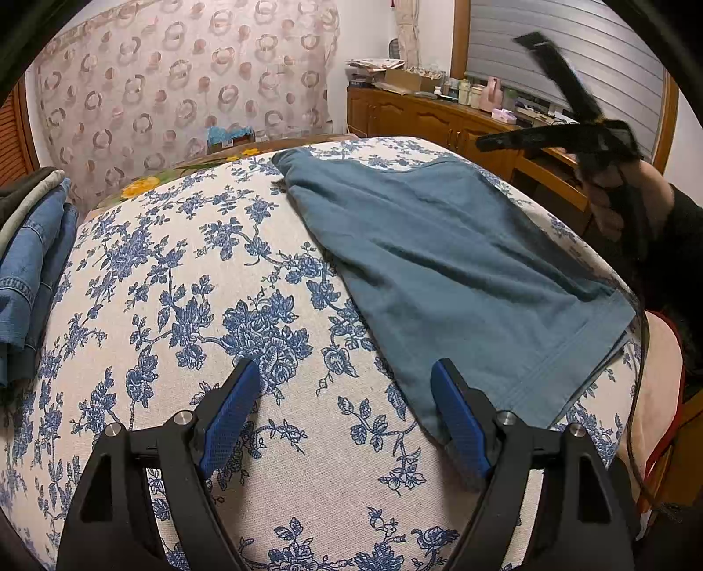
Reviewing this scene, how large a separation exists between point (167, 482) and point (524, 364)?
0.554ft

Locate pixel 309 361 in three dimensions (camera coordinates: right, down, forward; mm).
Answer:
(-17, 32, 134)

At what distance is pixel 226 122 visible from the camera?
1.525 m

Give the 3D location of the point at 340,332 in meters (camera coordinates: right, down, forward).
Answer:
(-0.002, 0.019, 0.146)

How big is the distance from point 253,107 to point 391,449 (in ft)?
7.032

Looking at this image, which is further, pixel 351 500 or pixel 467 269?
pixel 467 269

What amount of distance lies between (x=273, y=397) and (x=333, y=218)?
13.9cm

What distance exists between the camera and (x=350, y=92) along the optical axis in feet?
5.823

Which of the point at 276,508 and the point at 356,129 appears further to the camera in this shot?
the point at 356,129

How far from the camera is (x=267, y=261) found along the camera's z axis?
18.4cm

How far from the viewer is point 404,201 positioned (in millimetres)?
230

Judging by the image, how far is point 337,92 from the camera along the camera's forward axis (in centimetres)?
176.2

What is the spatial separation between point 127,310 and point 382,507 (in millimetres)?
197

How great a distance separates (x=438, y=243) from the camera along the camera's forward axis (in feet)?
0.625

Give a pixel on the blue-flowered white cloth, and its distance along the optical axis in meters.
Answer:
(184, 307), 0.154 meters

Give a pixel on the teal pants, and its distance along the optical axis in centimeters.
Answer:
[451, 272], 17.0 centimeters

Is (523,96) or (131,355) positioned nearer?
(131,355)

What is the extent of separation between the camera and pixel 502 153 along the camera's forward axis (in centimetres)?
104.3

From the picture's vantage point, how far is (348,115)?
6.384 ft
